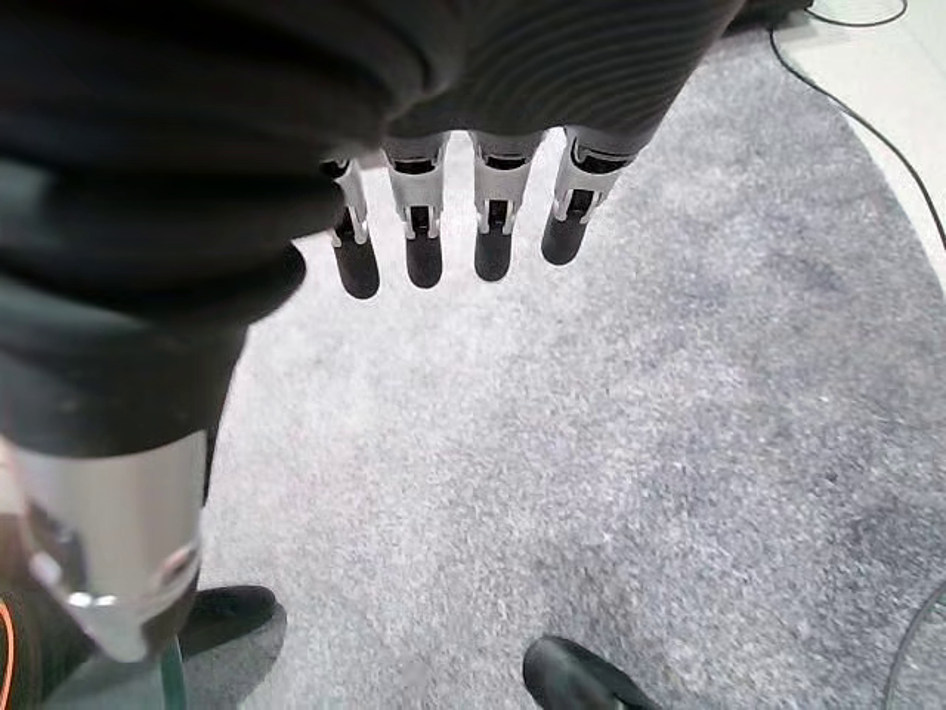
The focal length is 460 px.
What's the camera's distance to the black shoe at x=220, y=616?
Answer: Looks like 531 millimeters.
